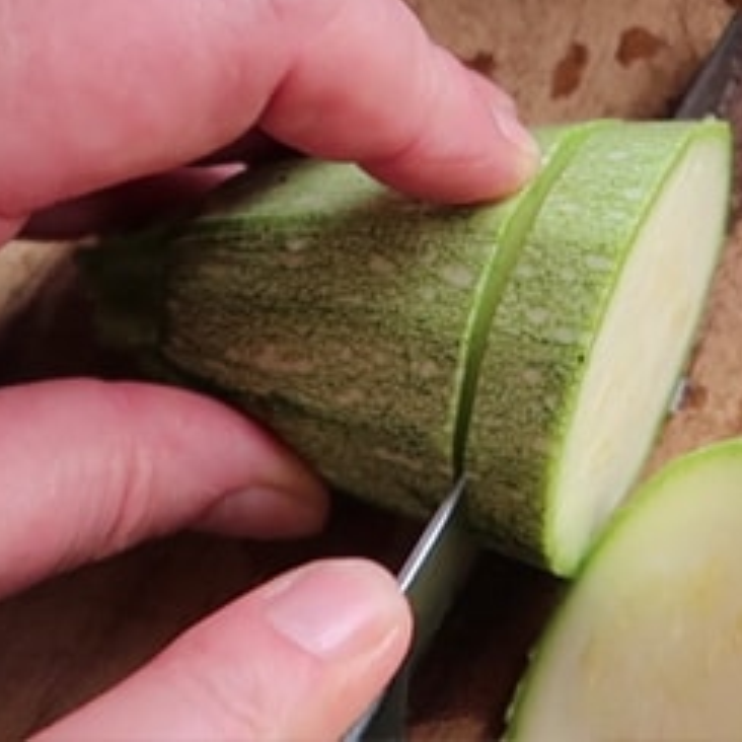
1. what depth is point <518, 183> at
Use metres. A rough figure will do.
Around 0.37 m.
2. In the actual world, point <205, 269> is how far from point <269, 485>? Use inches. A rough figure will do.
Around 1 in.
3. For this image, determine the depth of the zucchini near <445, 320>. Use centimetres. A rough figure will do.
Around 36 cm.
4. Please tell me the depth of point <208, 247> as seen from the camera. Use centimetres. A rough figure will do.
Around 38 cm.
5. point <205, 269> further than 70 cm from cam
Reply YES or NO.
NO.
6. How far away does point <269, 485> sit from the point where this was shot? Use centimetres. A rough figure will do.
Around 38 cm.
